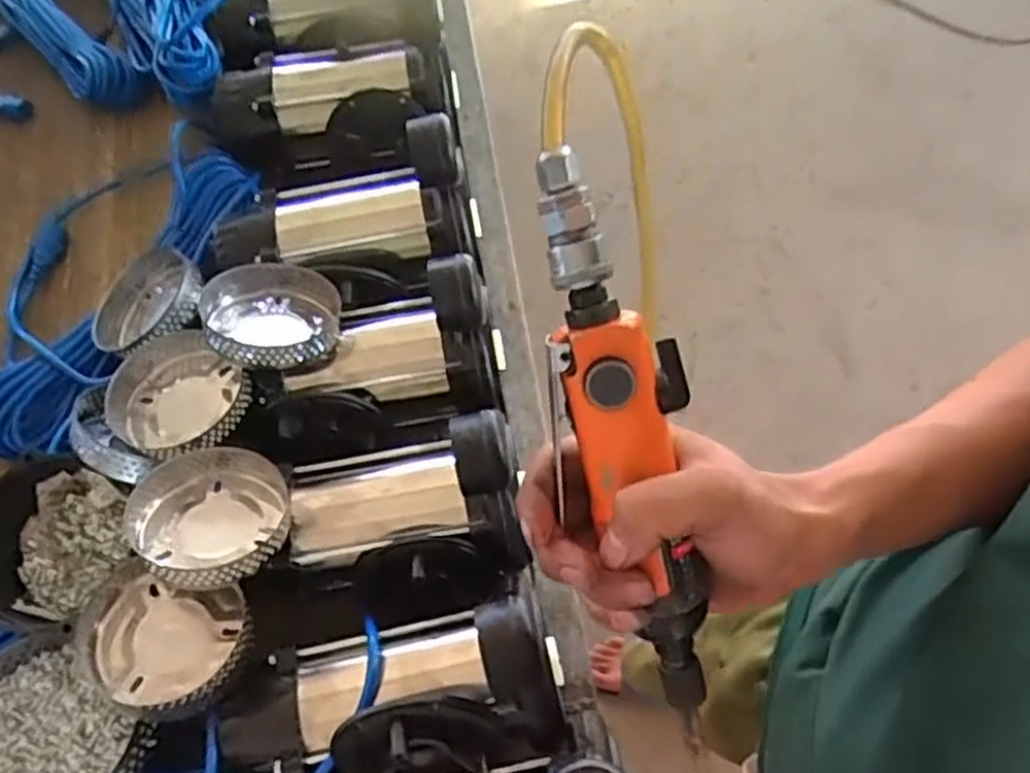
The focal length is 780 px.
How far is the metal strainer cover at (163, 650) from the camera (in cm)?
52.8
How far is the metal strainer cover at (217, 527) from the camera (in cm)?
56.0
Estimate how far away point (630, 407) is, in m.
0.30
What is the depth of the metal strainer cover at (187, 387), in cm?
61.3
